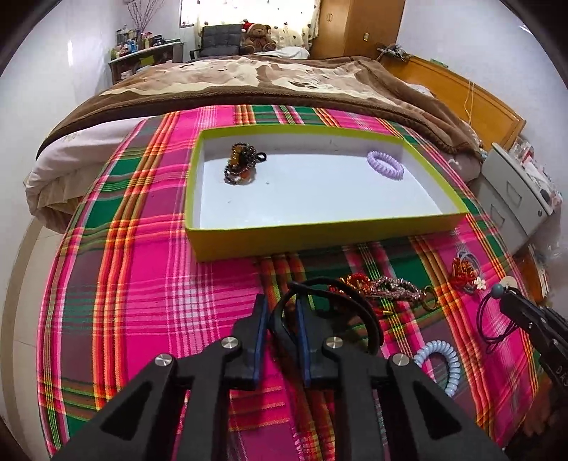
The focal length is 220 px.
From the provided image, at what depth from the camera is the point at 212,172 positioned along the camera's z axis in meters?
0.205

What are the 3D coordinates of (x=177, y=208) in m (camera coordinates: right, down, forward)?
(-0.090, -0.031, 0.174)

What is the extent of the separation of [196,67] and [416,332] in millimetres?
1428

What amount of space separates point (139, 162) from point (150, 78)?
0.865 m

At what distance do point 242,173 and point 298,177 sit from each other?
56mm

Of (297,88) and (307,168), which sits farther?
(297,88)

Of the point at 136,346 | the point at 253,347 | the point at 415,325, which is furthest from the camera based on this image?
the point at 415,325

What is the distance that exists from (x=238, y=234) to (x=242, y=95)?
457 millimetres

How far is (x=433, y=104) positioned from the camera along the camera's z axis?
671 mm

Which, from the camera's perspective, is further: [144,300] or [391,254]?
[391,254]

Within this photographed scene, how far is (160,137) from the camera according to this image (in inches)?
9.79

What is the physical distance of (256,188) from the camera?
19.6cm

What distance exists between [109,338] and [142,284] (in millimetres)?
47

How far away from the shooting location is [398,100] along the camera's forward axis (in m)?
0.841

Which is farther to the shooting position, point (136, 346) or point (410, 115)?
point (410, 115)

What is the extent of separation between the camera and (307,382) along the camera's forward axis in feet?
0.211

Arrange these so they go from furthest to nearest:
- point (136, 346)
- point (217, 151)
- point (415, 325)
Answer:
1. point (217, 151)
2. point (415, 325)
3. point (136, 346)

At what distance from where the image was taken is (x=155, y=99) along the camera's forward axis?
38.0 cm

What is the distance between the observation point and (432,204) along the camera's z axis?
0.224 meters

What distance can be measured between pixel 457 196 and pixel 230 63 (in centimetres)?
134.7

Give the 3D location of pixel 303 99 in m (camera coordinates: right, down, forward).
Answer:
(0.056, -0.354, 0.448)

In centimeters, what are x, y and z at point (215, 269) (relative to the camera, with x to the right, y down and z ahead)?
(-4.5, 1.7, 14.4)

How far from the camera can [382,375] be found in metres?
0.062
